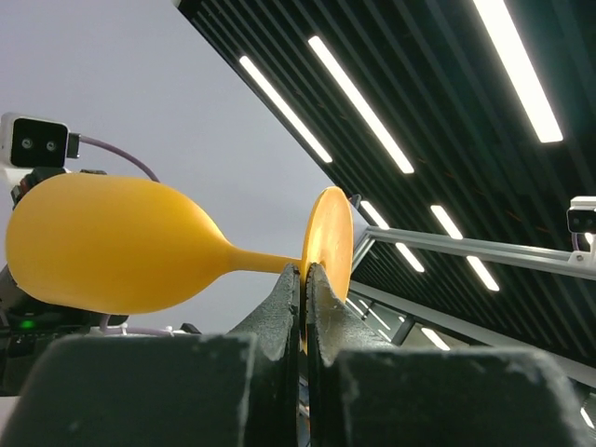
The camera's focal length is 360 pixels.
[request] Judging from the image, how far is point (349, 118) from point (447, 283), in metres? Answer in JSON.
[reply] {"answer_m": 2.486}
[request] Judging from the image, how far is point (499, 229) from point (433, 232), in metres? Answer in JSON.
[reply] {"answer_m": 0.743}
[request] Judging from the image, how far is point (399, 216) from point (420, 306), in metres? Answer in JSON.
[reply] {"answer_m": 2.050}
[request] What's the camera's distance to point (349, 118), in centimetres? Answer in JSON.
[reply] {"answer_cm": 288.4}
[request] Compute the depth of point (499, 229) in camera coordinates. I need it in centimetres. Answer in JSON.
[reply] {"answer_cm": 283.7}
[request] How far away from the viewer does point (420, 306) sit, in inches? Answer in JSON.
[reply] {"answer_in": 203.1}
